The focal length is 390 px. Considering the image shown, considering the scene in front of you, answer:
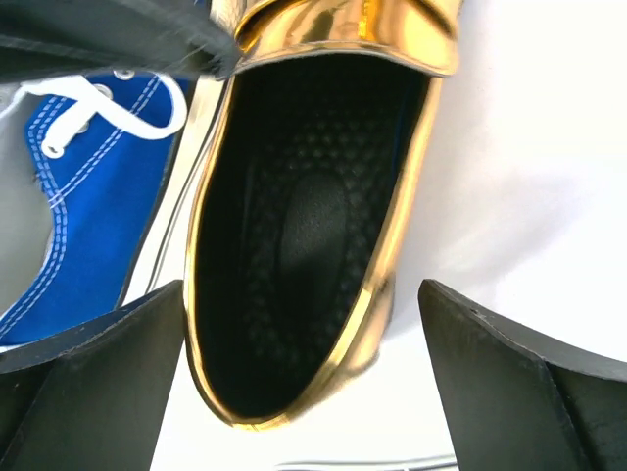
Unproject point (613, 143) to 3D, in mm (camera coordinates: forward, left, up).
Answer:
(165, -131, 41)

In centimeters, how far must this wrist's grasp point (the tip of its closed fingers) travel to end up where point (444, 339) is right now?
5.4

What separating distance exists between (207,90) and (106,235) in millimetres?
90

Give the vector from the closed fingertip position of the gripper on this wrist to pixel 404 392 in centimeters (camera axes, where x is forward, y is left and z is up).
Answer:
(5.5, -5.2, -6.1)

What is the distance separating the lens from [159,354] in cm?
11.8

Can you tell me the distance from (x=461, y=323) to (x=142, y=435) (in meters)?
0.096

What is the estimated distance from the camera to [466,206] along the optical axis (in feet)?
0.606

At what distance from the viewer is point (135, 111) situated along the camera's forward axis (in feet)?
0.585

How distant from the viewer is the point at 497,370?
8.9cm

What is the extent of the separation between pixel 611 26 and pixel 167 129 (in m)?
0.201

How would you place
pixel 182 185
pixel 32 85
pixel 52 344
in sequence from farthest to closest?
pixel 182 185, pixel 32 85, pixel 52 344

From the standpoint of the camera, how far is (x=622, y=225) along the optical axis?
0.549 ft

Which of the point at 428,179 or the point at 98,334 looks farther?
the point at 428,179

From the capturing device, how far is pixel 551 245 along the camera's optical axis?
6.94 inches

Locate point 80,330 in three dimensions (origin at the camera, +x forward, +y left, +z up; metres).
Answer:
(0.094, 0.057, -0.023)

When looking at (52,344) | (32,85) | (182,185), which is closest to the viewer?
(52,344)

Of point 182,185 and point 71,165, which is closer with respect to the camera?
point 71,165

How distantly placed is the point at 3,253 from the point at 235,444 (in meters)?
0.169

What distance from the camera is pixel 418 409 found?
203 millimetres

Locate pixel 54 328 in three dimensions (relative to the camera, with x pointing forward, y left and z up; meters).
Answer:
(0.196, 0.134, -0.046)

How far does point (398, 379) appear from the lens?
0.669ft

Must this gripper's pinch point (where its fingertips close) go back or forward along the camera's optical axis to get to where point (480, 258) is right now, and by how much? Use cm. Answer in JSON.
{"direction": "forward", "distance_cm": 3.7}

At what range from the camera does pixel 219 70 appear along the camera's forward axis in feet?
0.300

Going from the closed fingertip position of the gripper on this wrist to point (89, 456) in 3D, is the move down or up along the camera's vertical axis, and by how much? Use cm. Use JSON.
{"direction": "down", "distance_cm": 2.7}

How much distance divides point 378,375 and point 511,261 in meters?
0.090

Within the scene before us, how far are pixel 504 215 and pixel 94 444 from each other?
17.8 cm

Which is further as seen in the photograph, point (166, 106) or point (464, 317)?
point (166, 106)
